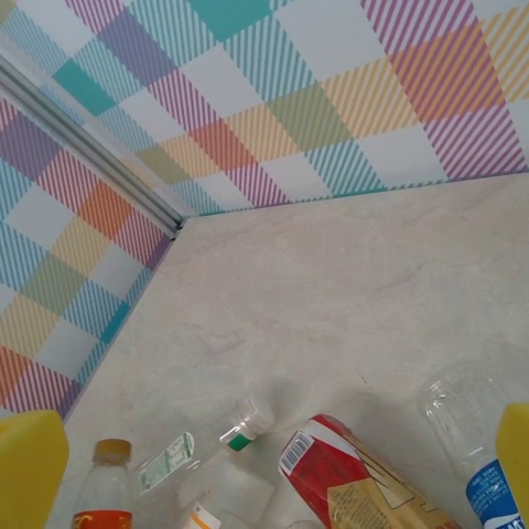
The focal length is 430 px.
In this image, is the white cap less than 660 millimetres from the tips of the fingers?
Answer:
Yes.
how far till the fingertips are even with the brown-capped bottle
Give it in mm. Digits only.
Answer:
233
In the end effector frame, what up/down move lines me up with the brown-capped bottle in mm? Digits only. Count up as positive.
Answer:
-334
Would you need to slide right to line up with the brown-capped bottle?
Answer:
No.
